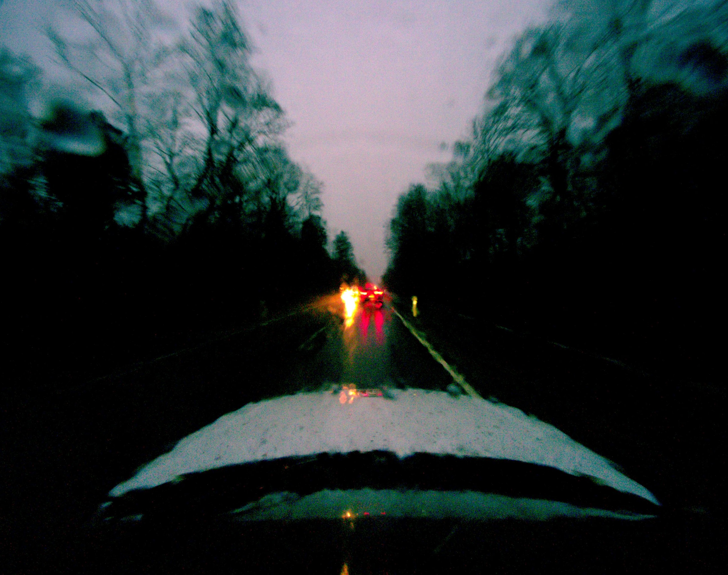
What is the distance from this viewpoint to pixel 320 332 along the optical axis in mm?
9596

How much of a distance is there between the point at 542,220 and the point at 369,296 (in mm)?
12094

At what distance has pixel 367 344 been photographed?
7240mm

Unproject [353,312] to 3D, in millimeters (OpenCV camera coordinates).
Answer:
(-1212, 1982, 20827)

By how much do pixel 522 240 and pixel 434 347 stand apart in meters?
12.9

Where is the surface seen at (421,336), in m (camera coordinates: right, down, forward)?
(1.60, 1.53, 8.33)

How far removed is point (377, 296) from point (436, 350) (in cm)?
1455

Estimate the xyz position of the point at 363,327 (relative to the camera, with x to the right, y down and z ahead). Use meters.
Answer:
(-0.39, 3.11, 20.79)

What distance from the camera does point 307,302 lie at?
136 ft

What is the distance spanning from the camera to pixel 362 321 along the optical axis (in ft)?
68.7

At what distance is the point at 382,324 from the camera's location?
68.3ft

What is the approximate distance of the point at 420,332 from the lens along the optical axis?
864 cm

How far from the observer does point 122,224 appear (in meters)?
18.5

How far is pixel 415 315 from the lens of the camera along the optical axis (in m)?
15.0

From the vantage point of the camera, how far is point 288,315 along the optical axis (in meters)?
17.2
